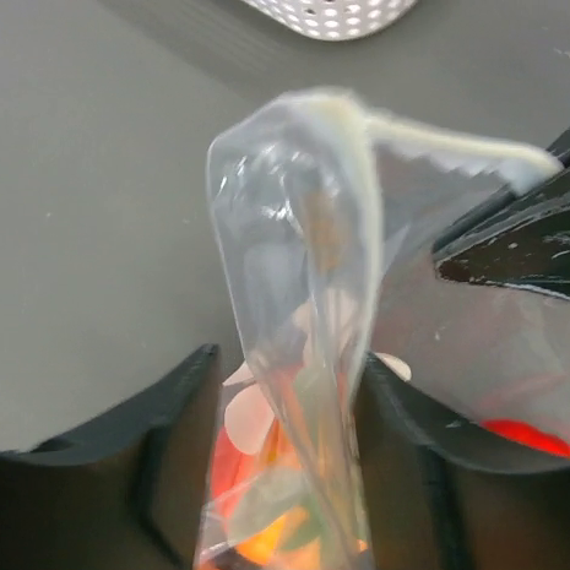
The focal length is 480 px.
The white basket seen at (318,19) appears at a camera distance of 25.4 centimeters.
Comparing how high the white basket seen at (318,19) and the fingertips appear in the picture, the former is higher.
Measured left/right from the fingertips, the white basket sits 1.8 centimeters to the right.
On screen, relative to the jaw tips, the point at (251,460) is lower.
